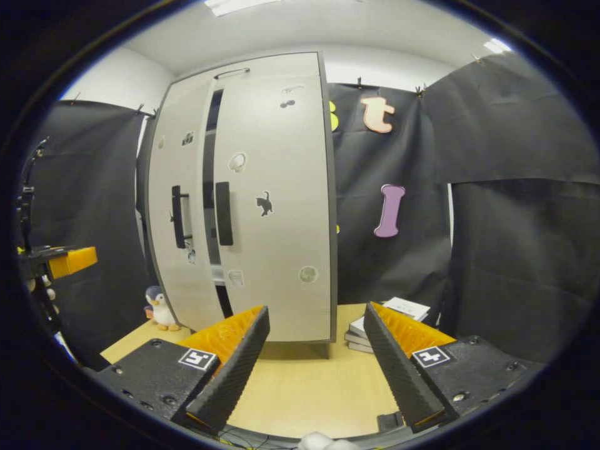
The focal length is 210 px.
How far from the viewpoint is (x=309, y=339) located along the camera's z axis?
1.502 feet

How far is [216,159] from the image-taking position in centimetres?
37.9

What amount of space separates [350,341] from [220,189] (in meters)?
0.649

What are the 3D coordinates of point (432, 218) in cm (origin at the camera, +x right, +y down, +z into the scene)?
(70.0, -4.4, 89.3)

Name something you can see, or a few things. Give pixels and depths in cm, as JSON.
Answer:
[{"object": "toy penguin", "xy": [160, 310], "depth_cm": 60.8}]

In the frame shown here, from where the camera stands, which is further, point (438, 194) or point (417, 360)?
point (438, 194)

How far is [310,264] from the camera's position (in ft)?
1.396

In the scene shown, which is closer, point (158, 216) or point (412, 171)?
point (158, 216)

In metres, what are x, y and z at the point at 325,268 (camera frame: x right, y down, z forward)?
(0.057, 0.109, 0.432)

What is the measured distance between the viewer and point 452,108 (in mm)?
574

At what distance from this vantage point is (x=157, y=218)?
42.1cm

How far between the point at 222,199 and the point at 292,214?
0.487 feet

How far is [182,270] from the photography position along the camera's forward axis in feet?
1.347

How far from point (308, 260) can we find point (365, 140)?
2.583ft

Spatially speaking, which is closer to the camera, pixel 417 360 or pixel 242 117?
pixel 417 360

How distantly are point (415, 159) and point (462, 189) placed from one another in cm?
31.3

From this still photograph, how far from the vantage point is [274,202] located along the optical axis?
0.399 meters

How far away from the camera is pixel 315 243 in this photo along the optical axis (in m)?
0.421
